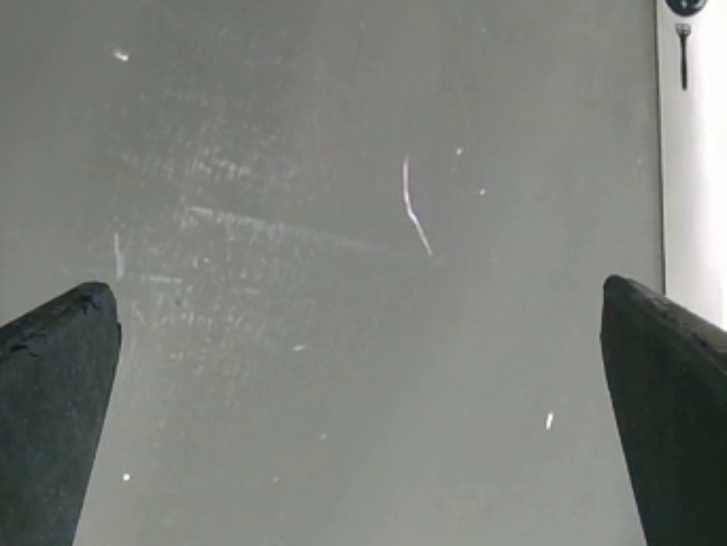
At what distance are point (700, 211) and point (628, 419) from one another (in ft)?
0.822

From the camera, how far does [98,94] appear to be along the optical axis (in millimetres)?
234

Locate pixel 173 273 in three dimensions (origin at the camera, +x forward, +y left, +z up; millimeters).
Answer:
(265, 61, 0)

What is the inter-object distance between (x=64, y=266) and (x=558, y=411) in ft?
0.769

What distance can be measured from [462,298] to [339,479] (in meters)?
0.085

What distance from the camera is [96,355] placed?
13.9 centimetres

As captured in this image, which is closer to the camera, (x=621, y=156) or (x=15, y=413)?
(x=15, y=413)

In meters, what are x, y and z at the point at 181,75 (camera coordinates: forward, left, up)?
(0.245, 0.055, 0.060)

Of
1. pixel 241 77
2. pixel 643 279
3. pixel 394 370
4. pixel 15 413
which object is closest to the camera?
pixel 15 413

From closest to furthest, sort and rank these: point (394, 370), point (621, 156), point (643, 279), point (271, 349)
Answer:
point (271, 349)
point (394, 370)
point (621, 156)
point (643, 279)

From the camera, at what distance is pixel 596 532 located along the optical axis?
0.430 metres

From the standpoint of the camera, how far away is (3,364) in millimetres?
104

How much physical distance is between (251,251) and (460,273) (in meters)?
0.091

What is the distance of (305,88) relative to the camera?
0.877 feet

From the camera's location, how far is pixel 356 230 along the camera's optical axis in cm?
29.6

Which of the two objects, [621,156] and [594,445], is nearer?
[621,156]

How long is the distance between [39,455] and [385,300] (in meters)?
0.204

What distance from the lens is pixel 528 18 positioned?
30.6cm

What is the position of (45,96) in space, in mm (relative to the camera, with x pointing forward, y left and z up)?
(227, 89, 49)

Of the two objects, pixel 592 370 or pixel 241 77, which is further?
pixel 592 370

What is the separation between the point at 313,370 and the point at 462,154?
0.097 meters

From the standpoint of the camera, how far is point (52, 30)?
0.222 m

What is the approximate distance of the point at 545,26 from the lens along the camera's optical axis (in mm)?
310
